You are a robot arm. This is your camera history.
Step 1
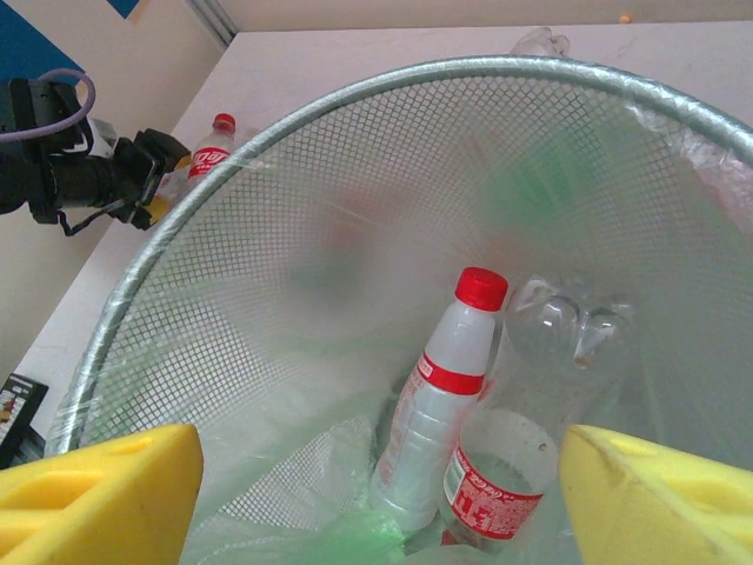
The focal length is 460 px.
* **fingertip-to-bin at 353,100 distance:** 158 mm
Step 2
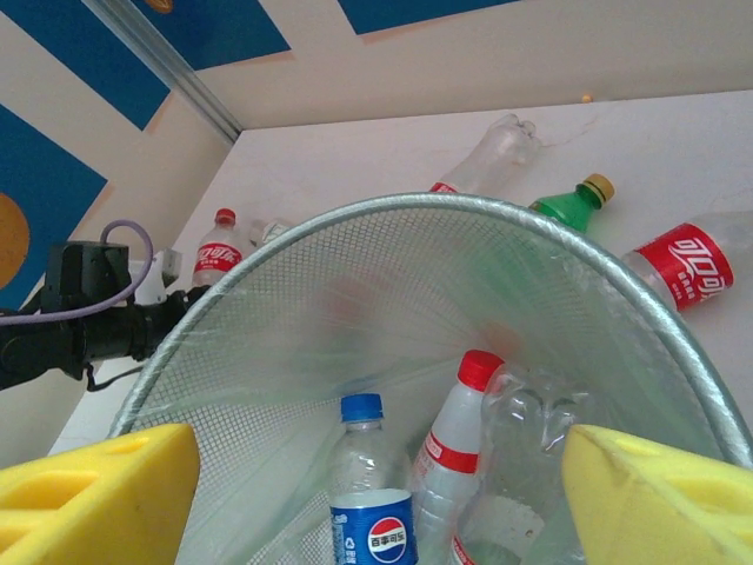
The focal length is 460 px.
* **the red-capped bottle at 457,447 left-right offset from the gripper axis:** right: 53 mm
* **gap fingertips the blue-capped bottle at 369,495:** 235 mm
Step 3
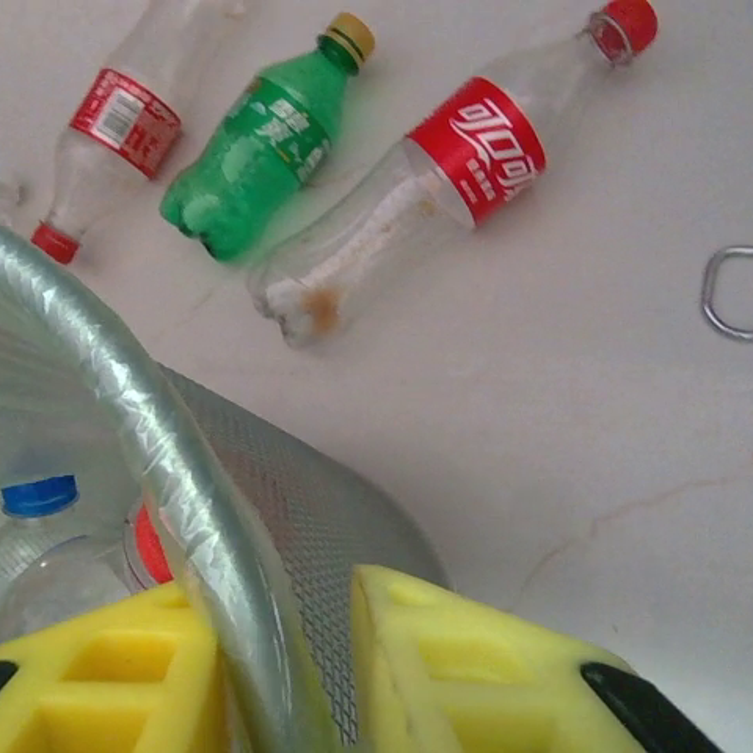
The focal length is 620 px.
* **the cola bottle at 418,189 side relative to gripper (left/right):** right
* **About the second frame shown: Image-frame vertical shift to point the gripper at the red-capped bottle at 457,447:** down
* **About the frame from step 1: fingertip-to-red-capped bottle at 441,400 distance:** 214 mm
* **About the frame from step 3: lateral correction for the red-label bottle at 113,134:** left
